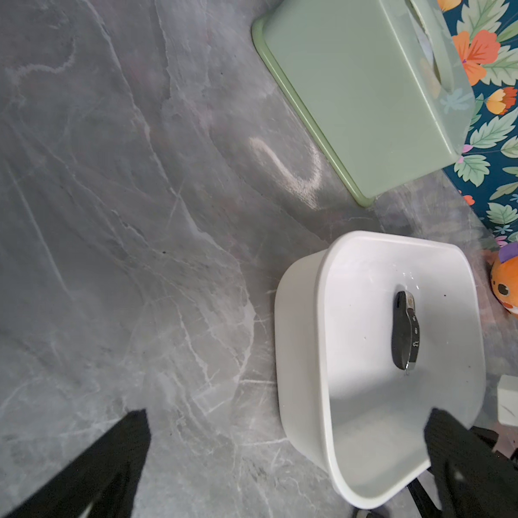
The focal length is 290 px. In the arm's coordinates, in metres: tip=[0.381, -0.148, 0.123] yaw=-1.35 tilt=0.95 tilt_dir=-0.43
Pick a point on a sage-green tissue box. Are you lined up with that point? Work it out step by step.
Sage-green tissue box: pixel (363, 61)
Going straight down, the gripper lands at: (179, 383)
Gap right in the picture ≈ 0.089 m
Gap up in the picture ≈ 0.216 m
Picture right, in the arm's axes = (cos(yaw), sin(yaw)) = (cos(-1.35), sin(-1.35)) = (0.219, -0.976)
Picture up, in the arm's axes = (-sin(yaw), cos(yaw)) = (0.976, 0.219)
Move = gap right × picture right + gap up × picture up = 0.089 × (0.219, -0.976) + 0.216 × (0.976, 0.219) = (0.230, -0.040) m
New position = tip + move = (0.381, -0.148) + (0.230, -0.040) = (0.611, -0.188) m
Distance to move = √(0.230² + (-0.040)²) = 0.233 m
Lined up (within 0.02 m)? 0.233 ≥ 0.02, so no
